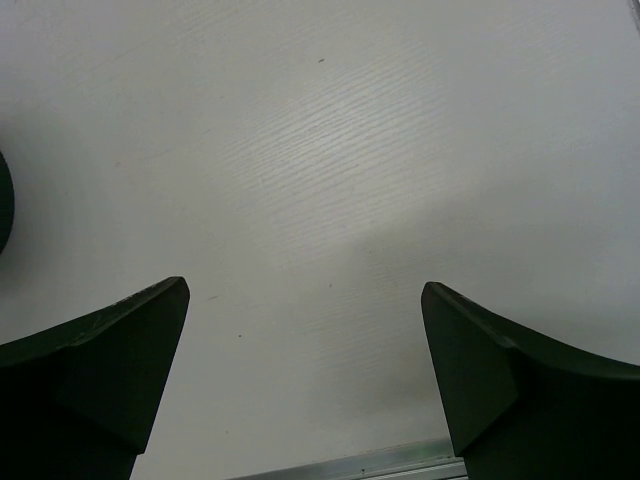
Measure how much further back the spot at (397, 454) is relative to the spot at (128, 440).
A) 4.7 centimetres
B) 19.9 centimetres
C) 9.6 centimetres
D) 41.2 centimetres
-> B
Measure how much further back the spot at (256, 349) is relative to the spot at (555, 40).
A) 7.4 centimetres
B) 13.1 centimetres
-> A
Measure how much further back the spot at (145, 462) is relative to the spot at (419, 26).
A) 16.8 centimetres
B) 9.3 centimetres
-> B
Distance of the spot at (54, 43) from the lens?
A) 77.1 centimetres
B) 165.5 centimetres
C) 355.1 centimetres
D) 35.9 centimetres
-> D
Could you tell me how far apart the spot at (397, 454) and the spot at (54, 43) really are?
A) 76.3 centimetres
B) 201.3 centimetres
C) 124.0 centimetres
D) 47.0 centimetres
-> D
